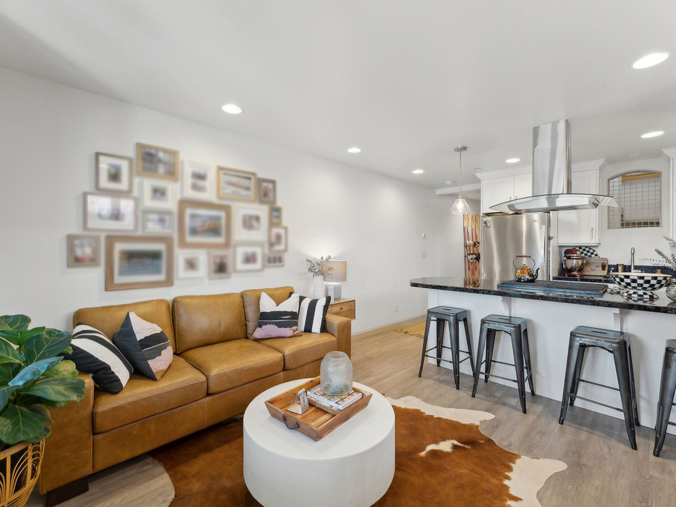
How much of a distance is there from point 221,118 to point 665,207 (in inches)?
216

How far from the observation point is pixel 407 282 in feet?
18.8

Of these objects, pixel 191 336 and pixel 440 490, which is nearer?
pixel 440 490

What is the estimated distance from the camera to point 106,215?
2.58 metres

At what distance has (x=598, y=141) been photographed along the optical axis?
369 cm

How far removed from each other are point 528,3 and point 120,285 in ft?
10.8

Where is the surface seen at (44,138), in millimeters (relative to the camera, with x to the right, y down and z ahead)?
(-2148, -844, 2325)

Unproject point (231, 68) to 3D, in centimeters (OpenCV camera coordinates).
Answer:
(-72, -126, 218)

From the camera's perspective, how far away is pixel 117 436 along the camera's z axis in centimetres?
184

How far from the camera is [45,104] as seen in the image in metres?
2.33

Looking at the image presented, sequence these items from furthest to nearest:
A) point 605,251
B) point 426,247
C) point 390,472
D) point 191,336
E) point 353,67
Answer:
1. point 426,247
2. point 605,251
3. point 191,336
4. point 353,67
5. point 390,472

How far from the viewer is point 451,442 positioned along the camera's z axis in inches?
87.7

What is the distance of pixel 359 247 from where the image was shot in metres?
4.85

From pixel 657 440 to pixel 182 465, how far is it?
9.85ft

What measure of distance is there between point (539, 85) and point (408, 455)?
2.75 metres

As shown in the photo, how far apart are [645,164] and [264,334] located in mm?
5387

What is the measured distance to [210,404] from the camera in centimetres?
225

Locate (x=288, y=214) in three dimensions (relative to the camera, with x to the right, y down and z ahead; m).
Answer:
(-0.60, -0.47, 3.88)

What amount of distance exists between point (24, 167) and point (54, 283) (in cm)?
85

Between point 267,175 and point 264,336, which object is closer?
point 264,336

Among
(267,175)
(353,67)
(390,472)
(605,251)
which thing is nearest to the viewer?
(390,472)

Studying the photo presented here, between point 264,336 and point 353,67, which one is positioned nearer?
point 353,67

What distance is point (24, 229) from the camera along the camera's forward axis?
2.24 metres
